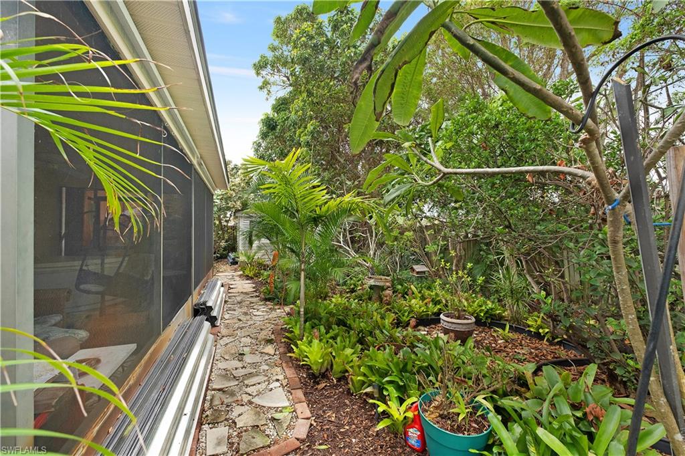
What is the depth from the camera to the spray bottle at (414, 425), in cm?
182.0
